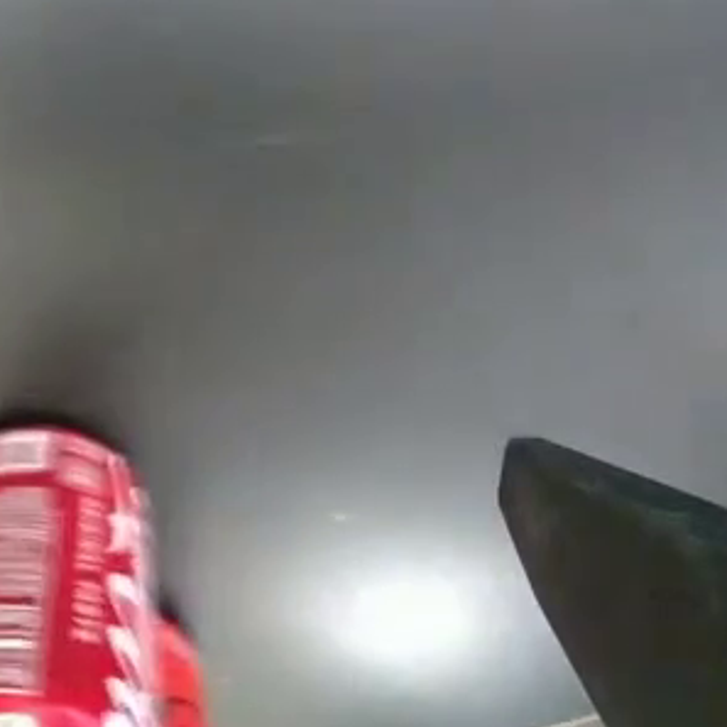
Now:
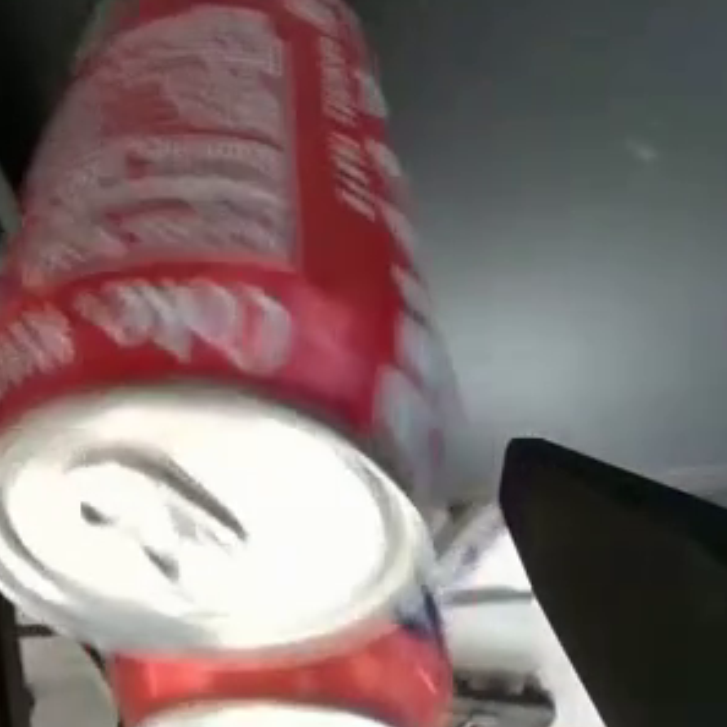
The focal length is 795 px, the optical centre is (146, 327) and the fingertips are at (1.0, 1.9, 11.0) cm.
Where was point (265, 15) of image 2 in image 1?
[44, 490]
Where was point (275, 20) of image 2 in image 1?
[50, 493]
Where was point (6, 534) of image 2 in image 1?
out of view
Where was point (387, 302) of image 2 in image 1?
[100, 706]
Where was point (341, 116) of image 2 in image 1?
[88, 565]
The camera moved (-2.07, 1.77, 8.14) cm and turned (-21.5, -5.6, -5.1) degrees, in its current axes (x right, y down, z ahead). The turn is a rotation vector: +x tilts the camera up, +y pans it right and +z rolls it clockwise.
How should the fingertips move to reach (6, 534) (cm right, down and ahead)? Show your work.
Match in image 1: out of view, so can't triangulate
Depth by eye ≈ 10.1 cm
Right of the camera = (x - centre x) × depth / focal length = (6 - 146) × 10.1 / 795 = -1.8 cm
Down from the camera = (y - centre y) × depth / focal length = (534 - 327) × 10.1 / 795 = 2.6 cm
Offset = (right, down, depth) - fingertips = (-1.8, 2.6, 10.1) - (1.0, 1.9, 11.0) = (-2.8, 0.7, -0.9) cm
Between the fingers? maybe
